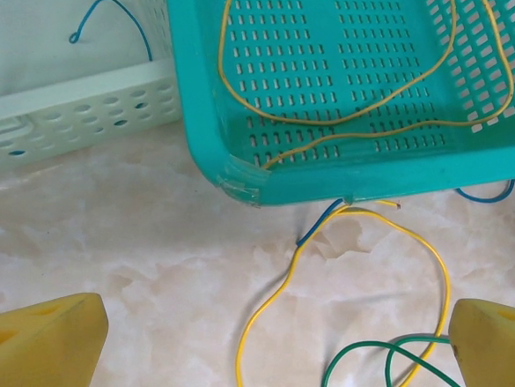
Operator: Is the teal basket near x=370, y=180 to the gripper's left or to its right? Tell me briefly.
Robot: Looks like right.
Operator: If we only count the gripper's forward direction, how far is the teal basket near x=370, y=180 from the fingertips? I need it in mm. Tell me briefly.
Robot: I'd say 66 millimeters.
